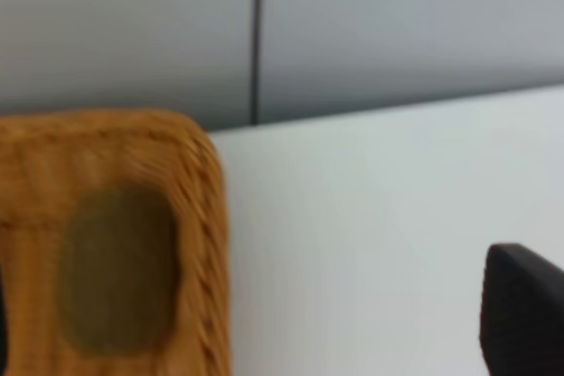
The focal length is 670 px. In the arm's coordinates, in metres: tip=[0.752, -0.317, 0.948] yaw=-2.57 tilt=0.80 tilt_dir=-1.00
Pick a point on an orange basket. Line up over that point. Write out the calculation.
Orange basket: at (198, 177)
Spot straight below the gripper: (231, 354)
Offset right in the picture ≈ -0.014 m
Offset up in the picture ≈ 0.077 m
Picture right, in the arm's axes = (cos(yaw), sin(yaw)) = (cos(-2.57), sin(-2.57)) = (-0.841, -0.541)
Picture up, in the arm's axes = (-sin(yaw), cos(yaw)) = (0.541, -0.841)
Move = offset right · picture right + offset up · picture up = -0.014 · (-0.841, -0.541) + 0.077 · (0.541, -0.841) = (0.053, -0.057) m
Goal = tip + move = (0.752, -0.317) + (0.053, -0.057) = (0.805, -0.374) m
Distance to move = √(0.053² + (-0.057)²) = 0.078 m
Lined up to begin with (within 0.02 m)? 0.078 ≥ 0.02, so no
